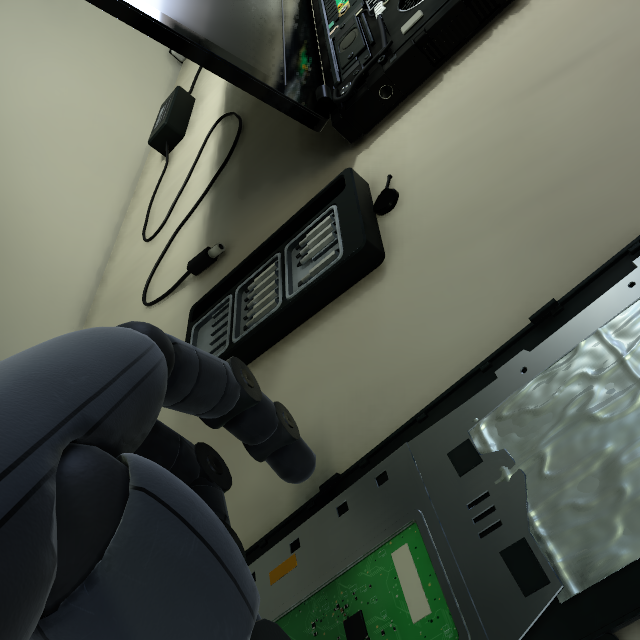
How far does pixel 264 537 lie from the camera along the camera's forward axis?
0.223 meters

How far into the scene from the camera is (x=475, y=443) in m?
0.173

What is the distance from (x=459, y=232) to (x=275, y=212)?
18.1 cm

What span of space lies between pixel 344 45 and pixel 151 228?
0.331 metres

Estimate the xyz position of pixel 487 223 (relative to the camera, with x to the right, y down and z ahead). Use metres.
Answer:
(0.068, -0.039, 0.223)

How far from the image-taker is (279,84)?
0.322 m

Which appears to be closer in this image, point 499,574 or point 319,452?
point 499,574

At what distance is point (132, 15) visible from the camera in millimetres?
282

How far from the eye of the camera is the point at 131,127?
0.873 m

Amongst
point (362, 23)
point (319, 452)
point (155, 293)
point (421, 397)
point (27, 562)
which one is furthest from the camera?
point (155, 293)

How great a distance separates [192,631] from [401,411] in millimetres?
137

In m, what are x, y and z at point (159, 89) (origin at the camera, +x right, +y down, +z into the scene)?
(-0.289, -0.414, 0.981)

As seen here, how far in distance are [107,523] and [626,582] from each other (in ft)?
0.386

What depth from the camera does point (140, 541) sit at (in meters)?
0.078

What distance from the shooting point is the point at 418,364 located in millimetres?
213

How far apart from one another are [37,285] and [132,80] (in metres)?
0.486

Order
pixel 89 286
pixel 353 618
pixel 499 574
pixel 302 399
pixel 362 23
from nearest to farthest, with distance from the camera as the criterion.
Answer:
1. pixel 499 574
2. pixel 353 618
3. pixel 302 399
4. pixel 362 23
5. pixel 89 286

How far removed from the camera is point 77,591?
0.242ft

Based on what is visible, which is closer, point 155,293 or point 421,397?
point 421,397

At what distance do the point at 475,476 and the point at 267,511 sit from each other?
0.104 metres

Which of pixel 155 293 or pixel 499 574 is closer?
pixel 499 574

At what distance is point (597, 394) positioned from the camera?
0.501 ft

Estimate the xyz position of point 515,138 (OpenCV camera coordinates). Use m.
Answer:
(0.084, -0.078, 0.236)
